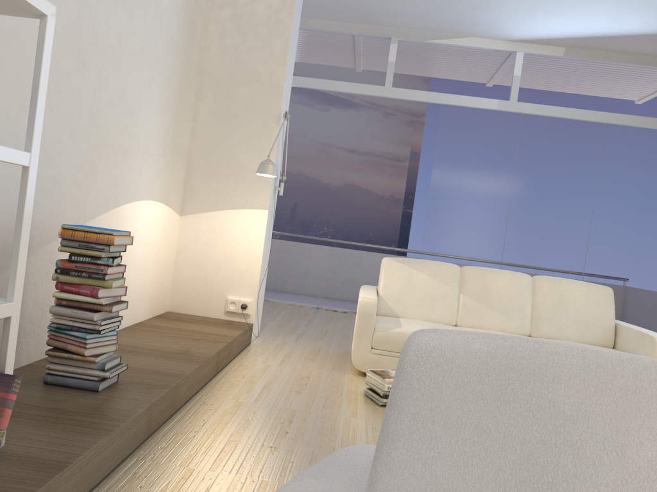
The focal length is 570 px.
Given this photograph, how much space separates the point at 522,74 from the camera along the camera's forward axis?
787 centimetres

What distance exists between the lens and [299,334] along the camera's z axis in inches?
208

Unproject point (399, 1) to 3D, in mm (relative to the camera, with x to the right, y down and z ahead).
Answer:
(775, -2676, 6221)

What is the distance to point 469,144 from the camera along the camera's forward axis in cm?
703

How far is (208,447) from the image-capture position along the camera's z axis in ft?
7.92

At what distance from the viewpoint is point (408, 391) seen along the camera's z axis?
83 cm

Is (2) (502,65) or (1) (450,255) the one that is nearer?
(1) (450,255)

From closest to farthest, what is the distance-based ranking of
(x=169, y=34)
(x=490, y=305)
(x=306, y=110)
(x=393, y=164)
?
1. (x=169, y=34)
2. (x=490, y=305)
3. (x=306, y=110)
4. (x=393, y=164)

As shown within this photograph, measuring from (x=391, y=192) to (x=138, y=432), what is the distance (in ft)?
39.3

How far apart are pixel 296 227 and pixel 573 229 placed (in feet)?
21.4

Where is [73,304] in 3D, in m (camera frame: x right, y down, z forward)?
(-1.10, 0.25, 2.46)

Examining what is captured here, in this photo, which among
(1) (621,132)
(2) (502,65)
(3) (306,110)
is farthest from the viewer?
(3) (306,110)

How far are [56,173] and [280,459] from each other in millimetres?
1699

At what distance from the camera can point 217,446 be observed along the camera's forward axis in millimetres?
2434

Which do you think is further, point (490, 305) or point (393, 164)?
point (393, 164)

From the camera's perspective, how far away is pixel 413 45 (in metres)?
7.28

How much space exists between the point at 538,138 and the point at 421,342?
22.1 feet

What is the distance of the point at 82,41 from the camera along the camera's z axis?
280 centimetres

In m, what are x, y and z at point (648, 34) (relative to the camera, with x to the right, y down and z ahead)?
(3.50, -2.31, 6.21)

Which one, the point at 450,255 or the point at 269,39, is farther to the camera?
the point at 450,255

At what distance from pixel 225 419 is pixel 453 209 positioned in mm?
4925

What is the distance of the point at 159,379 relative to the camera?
8.98 ft

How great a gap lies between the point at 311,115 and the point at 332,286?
5286 millimetres
